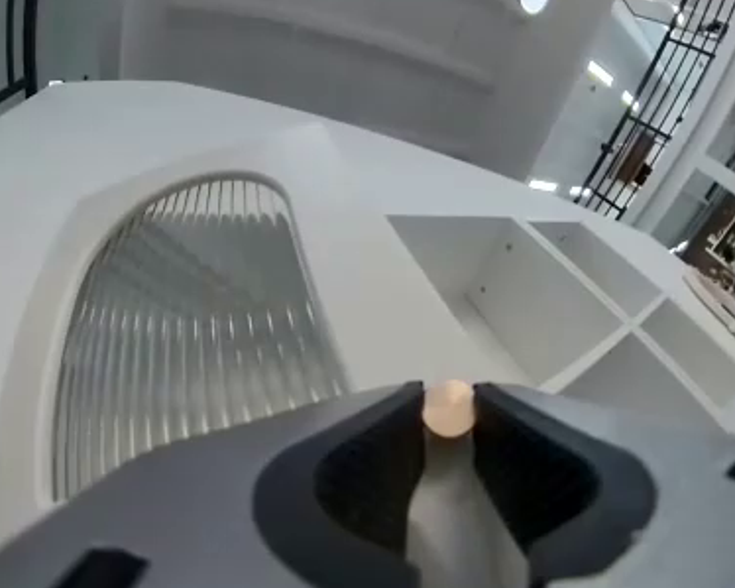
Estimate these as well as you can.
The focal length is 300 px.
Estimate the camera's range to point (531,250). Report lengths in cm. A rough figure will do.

The camera is 51 cm from point (531,250).

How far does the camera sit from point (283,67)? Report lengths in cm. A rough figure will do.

The camera is 323 cm from point (283,67).

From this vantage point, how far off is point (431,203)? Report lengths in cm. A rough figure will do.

Around 106 cm.

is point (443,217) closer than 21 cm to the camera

No

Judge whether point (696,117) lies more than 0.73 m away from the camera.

Yes

